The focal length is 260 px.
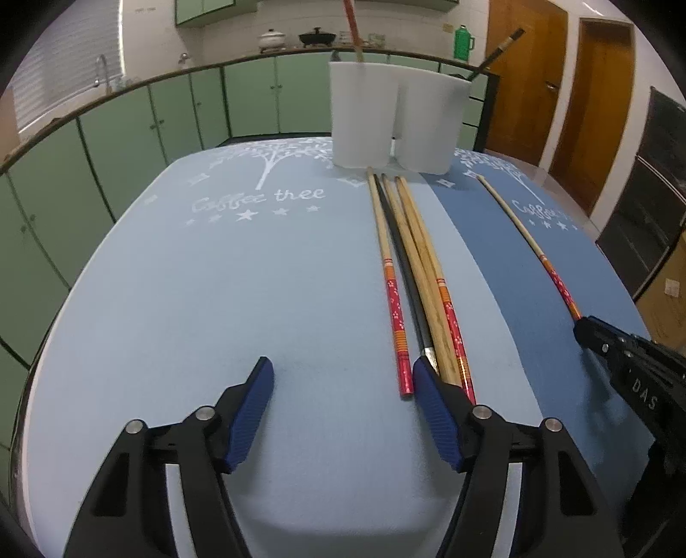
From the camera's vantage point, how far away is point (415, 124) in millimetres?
234

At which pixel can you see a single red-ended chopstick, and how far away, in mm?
(549,267), 175 mm

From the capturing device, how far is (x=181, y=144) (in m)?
1.305

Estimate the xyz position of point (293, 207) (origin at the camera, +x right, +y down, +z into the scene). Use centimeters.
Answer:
(-4.2, -7.2, 21.6)

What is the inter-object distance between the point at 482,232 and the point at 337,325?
15.7 centimetres

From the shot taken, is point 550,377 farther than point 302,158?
No

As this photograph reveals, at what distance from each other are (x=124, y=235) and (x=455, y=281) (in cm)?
30.8

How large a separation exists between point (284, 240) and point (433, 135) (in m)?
0.201

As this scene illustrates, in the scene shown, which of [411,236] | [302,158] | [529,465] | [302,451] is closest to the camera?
[529,465]

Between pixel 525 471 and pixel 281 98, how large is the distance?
7.517ft

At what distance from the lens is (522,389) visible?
11.3cm

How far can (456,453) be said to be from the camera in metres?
0.063

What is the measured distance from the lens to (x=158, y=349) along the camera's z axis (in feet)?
0.408

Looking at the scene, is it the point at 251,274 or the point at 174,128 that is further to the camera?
the point at 174,128

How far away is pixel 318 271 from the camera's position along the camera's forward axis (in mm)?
167

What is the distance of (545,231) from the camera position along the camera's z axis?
8.56 inches

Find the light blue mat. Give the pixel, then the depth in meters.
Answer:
[215, 301], 0.149 meters

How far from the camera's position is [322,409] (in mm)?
111

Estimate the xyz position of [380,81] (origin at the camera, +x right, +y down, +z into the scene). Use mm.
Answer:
(36, -203, 192)
